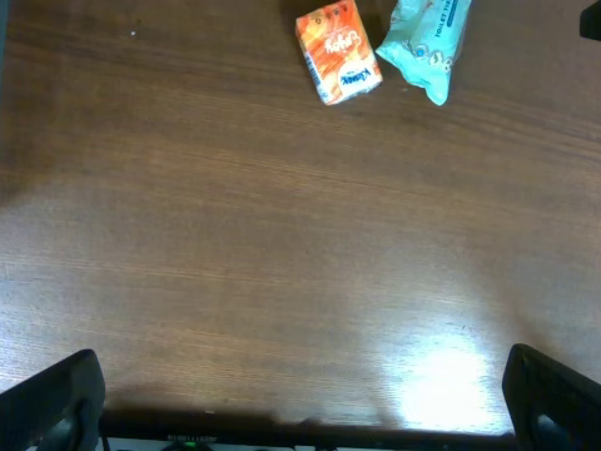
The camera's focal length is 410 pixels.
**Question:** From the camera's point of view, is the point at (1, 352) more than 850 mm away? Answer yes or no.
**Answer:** No

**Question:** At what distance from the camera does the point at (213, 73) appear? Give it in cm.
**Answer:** 35.7 cm

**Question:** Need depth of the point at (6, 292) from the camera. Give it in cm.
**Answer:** 35.6 cm

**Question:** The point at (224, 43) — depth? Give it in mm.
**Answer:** 355 mm

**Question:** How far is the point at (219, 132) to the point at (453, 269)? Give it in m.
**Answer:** 0.267 m

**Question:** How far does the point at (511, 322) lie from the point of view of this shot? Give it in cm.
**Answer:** 43.1 cm

